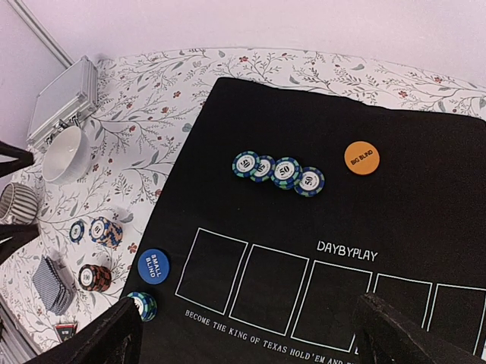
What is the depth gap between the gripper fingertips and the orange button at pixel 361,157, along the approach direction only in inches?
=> 9 in
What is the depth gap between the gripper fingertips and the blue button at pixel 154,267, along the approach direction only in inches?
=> 7 in
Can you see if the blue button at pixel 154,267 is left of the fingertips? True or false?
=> true
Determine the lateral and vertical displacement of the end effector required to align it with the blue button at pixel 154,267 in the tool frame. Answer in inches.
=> left 5 in, then down 6 in
